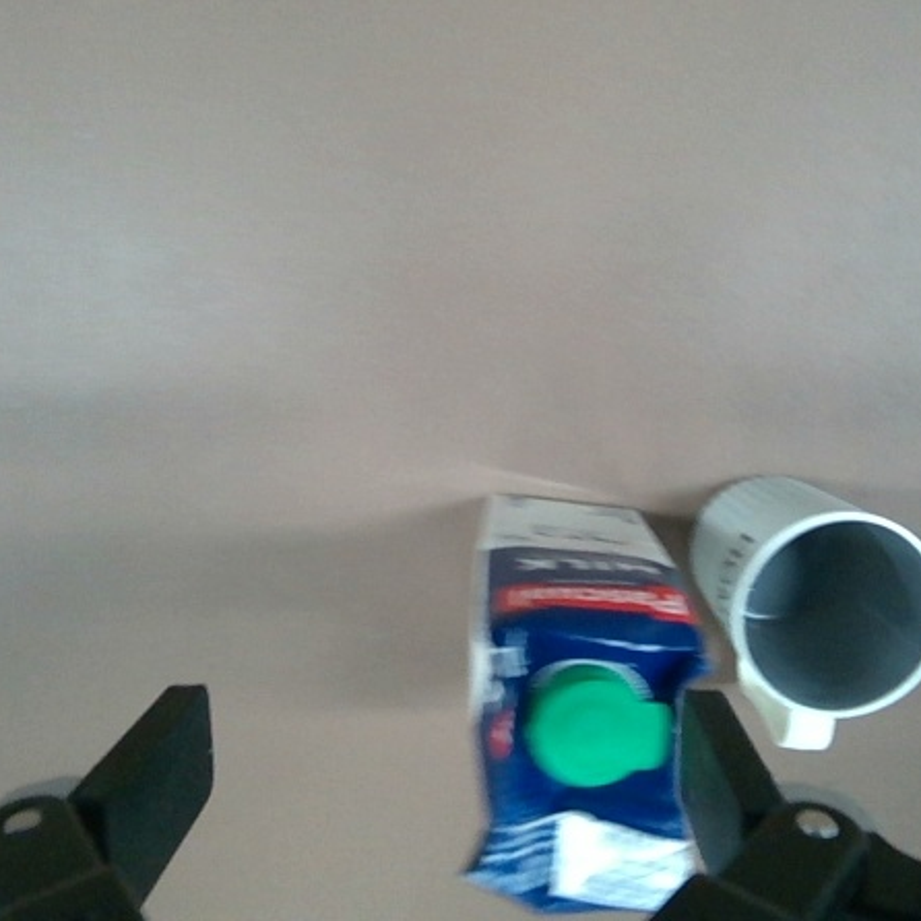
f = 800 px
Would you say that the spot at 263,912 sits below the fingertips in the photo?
yes
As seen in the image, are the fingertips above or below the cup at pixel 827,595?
below
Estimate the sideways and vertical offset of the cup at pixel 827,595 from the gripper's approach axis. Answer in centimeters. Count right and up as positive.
(17.0, -3.5)
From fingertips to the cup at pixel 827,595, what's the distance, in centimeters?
27.9
